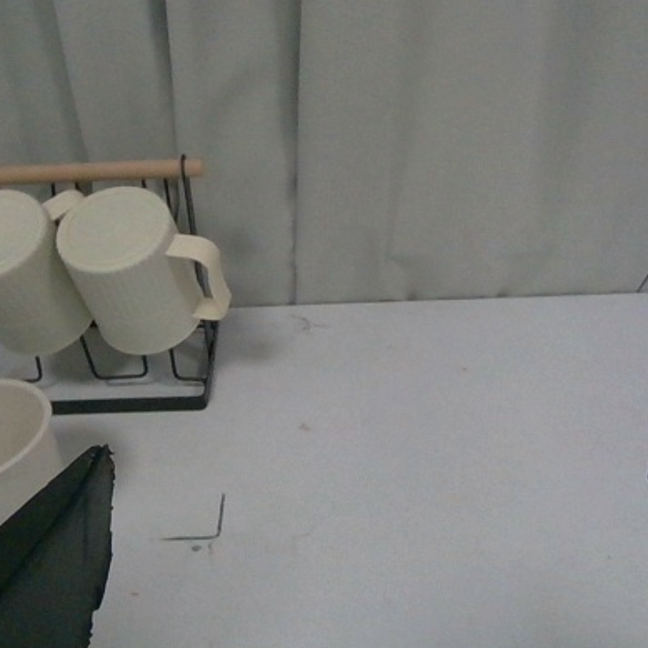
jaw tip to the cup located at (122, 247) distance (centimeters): 34.1
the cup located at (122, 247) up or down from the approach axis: down
